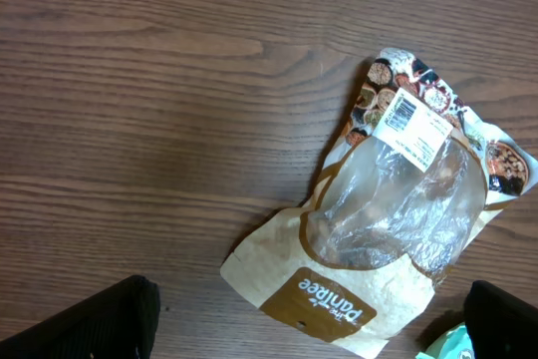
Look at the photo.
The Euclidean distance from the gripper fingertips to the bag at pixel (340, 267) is thirteen centimetres.
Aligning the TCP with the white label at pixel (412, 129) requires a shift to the right.
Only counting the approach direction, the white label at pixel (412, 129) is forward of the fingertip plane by fourteen centimetres.
